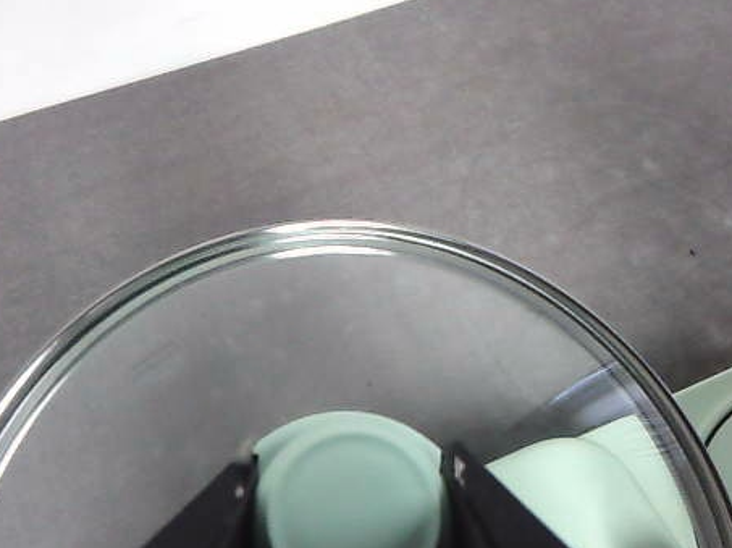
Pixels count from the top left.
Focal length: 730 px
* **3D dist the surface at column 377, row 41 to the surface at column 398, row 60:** 2.6 centimetres.
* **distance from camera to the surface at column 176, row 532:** 9.1 centimetres.
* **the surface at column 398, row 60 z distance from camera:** 55.7 centimetres.
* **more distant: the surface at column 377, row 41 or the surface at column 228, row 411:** The surface at column 377, row 41.
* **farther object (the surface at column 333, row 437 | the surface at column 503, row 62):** The surface at column 503, row 62.
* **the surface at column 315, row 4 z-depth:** 55.5 centimetres.
